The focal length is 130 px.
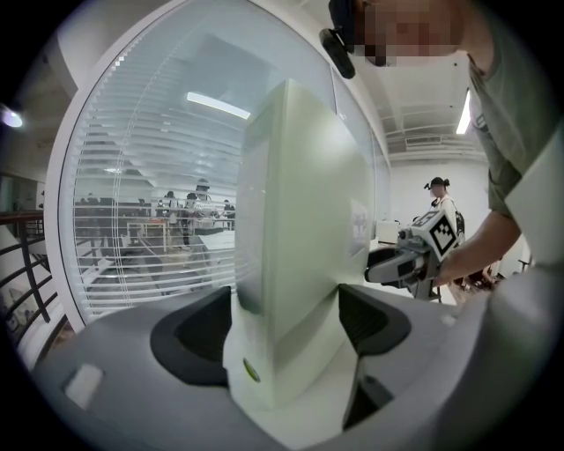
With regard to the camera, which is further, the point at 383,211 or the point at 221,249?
the point at 383,211

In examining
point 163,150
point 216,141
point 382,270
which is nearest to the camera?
point 382,270

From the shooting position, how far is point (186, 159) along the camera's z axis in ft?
0.864

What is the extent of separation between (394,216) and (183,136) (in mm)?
3229

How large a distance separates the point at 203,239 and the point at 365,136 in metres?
1.544

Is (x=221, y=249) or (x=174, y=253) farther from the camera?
(x=221, y=249)

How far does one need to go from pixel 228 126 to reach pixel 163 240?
0.347m

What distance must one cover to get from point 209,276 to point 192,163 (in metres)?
0.291

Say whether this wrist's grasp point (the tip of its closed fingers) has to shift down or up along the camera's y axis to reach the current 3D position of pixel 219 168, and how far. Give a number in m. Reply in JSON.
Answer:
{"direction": "up", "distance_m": 0.199}

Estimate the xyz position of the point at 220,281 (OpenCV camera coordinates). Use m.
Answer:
(-0.163, 0.161, 0.333)

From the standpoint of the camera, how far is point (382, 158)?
157.3cm

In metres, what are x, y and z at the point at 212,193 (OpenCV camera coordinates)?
(-0.173, -0.077, 0.318)

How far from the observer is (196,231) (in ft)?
0.974

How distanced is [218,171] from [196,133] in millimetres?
116

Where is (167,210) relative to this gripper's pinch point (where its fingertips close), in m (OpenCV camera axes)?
(-0.261, -0.081, 0.138)

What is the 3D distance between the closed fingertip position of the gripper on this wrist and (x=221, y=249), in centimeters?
28.6

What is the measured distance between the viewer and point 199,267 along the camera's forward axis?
301 millimetres

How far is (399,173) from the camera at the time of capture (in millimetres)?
2096

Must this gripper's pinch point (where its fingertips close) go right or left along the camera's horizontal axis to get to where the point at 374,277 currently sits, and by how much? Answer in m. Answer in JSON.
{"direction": "right", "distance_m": 0.123}

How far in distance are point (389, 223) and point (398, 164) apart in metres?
2.020

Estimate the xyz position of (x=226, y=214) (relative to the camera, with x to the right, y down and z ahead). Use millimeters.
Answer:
(-146, -24, 346)

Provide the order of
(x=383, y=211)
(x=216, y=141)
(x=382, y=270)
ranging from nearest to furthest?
(x=382, y=270)
(x=216, y=141)
(x=383, y=211)

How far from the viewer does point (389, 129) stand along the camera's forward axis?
5.678 ft

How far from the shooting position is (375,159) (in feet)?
4.215

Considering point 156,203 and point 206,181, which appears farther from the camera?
point 206,181

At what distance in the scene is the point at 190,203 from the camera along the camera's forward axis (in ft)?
0.928

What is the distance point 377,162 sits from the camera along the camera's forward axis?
133.2 cm
